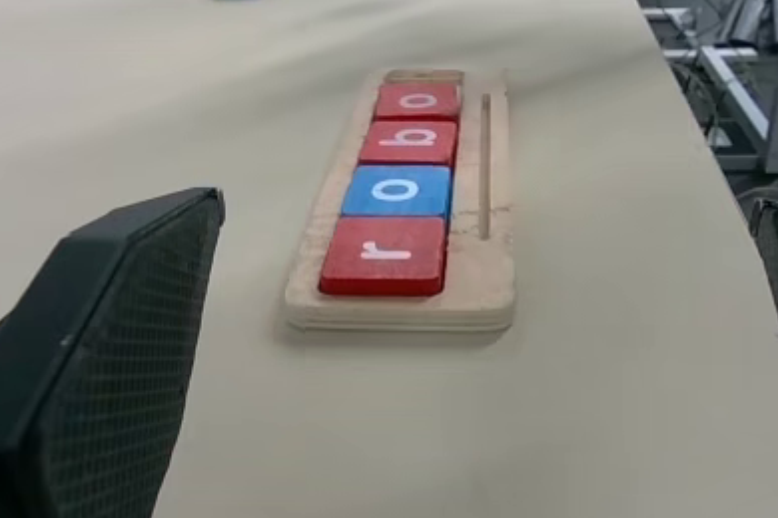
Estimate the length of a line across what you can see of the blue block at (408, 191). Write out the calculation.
Physical size ≈ 3.0 cm
Opposite edges: (348, 191), (449, 191)
Apparent size = 449 − 348 = 101 px
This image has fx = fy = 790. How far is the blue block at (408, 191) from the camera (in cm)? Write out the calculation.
Depth = focal length × physical size / apparent size = 790 × 3.0 / 101 = 23.5 cm
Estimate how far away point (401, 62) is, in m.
0.352
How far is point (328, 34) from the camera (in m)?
0.391
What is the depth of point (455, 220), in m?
0.219
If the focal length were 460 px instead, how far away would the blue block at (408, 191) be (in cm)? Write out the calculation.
Depth = focal length × physical size / apparent size = 460 × 3.0 / 101 = 13.7 cm
